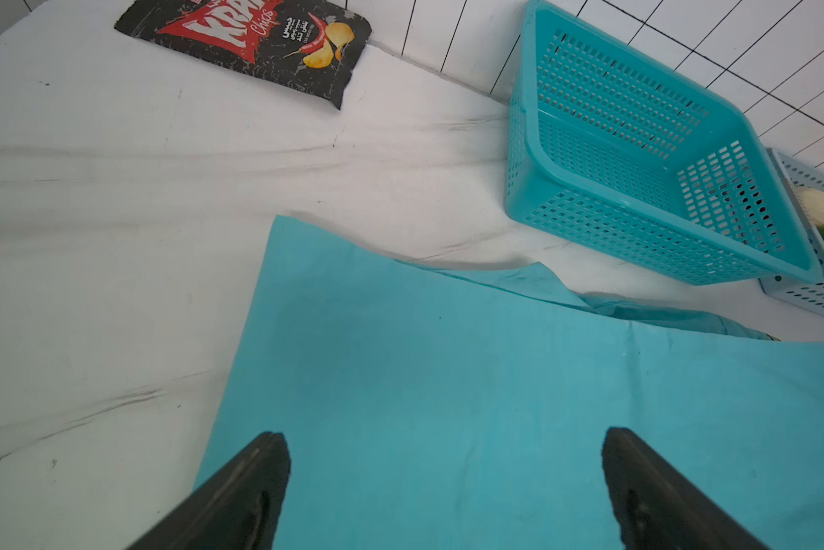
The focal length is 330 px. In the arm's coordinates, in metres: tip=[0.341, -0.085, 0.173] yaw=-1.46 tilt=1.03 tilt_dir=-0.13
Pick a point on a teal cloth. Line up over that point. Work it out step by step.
Teal cloth: at (444, 393)
Where the gripper would land: (344, 447)
Offset right in the image ≈ 0.069 m
Offset up in the image ≈ 0.033 m
Image right, in the arm's axes = (cos(yaw), sin(yaw)) = (cos(-1.46), sin(-1.46)) = (0.111, -0.994)
Image up, in the arm's axes = (-sin(yaw), cos(yaw)) = (0.994, 0.111)
Move = offset right * image right + offset up * image up = 0.069 * (0.111, -0.994) + 0.033 * (0.994, 0.111) = (0.040, -0.065) m
Target = tip + move = (0.341, -0.085) + (0.040, -0.065) = (0.381, -0.150) m
Length of the move = sqrt(0.040^2 + (-0.065)^2) = 0.076 m
Lined up to begin with (within 0.02 m)? 0.076 >= 0.02, so no
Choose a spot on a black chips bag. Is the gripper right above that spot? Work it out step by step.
Black chips bag: at (216, 10)
Where the gripper would land: (344, 447)
Offset right in the image ≈ -0.170 m
Offset up in the image ≈ 0.360 m
Image right, in the arm's axes = (cos(yaw), sin(yaw)) = (cos(-1.46), sin(-1.46)) = (0.111, -0.994)
Image up, in the arm's axes = (-sin(yaw), cos(yaw)) = (0.994, 0.111)
Move = offset right * image right + offset up * image up = -0.170 * (0.111, -0.994) + 0.360 * (0.994, 0.111) = (0.339, 0.209) m
Target = tip + move = (0.341, -0.085) + (0.339, 0.209) = (0.680, 0.124) m
Length of the move = sqrt(0.339^2 + 0.209^2) = 0.398 m
Lined up (within 0.02 m)? 0.398 >= 0.02, so no
